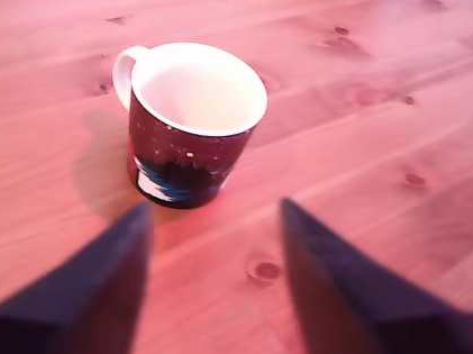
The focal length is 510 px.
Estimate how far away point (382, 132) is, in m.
0.432
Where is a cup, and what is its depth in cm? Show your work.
Location: (196, 101)
Edge pixels: (186, 43), (199, 205)
Size in pixels = sqrt((199 - 186)**2 + (205 - 43)**2) = 163 px
Physical size ~ 10.6 cm
Depth = focal length * physical size / size in pixels = 510 * 10.6 / 163 = 33.2 cm
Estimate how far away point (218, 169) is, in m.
0.304
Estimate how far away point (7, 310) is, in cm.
7.9
